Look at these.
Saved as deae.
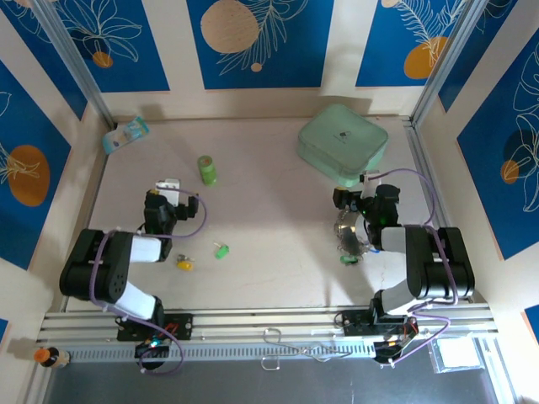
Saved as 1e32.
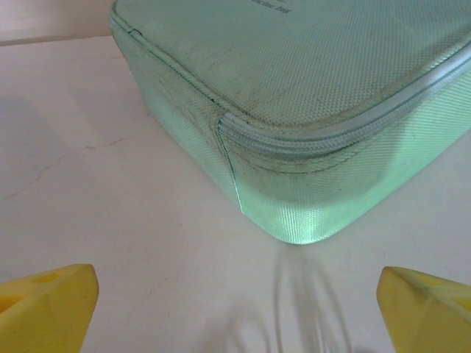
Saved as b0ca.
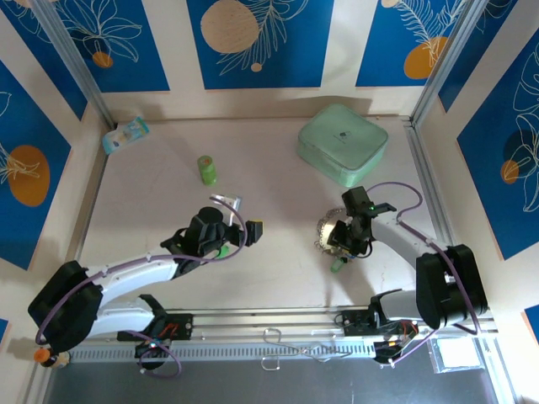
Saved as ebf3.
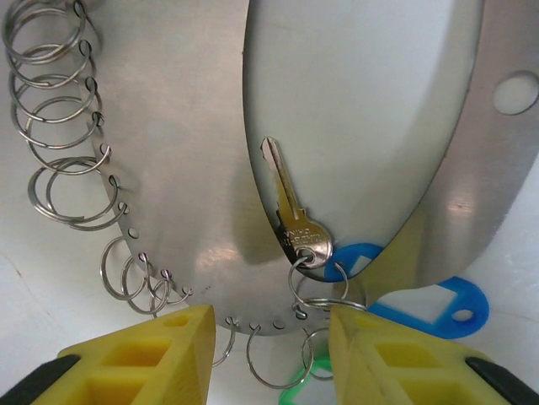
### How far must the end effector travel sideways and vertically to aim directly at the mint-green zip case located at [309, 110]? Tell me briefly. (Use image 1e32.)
Just 0.028 meters to the right and 0.044 meters up.

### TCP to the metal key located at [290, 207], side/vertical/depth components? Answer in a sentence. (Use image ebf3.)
The move is 0.005 meters to the right, 0.028 meters up and 0.017 meters forward.

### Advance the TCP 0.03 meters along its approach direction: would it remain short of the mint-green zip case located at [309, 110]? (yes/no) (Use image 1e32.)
Yes

